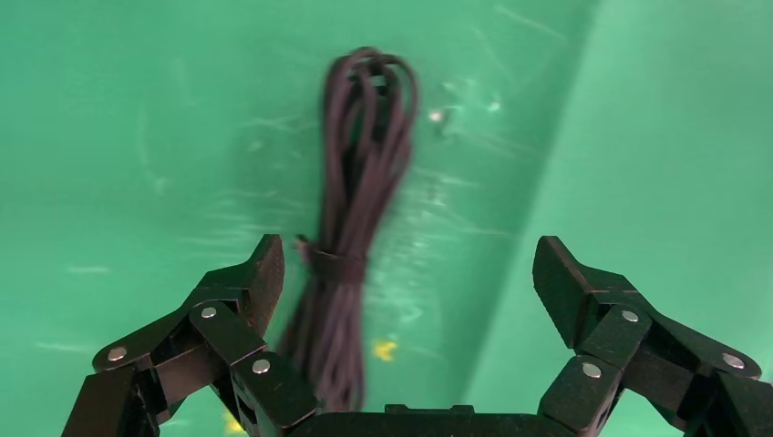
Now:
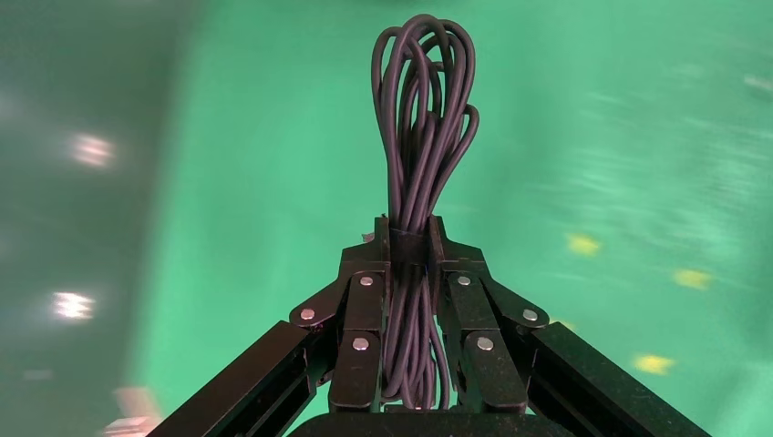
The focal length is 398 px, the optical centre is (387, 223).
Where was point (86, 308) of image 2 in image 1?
out of view
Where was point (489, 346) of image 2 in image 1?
on the gripper
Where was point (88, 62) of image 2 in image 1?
out of view
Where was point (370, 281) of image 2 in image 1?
on the gripper
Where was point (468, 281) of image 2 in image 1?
on the gripper
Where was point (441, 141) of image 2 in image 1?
moved
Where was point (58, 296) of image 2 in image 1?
out of view
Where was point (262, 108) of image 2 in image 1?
out of view
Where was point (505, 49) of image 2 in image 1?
[129, 46]
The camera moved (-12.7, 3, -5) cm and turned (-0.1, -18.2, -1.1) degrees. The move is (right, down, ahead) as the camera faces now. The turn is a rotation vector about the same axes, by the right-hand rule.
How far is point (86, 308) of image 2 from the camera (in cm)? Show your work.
In image 1: out of view, so can't triangulate
Estimated depth ≈ 38.9 cm
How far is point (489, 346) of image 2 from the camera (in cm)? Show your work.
In image 1: it moves with the camera, so can't triangulate
Estimated depth ≈ 9.3 cm
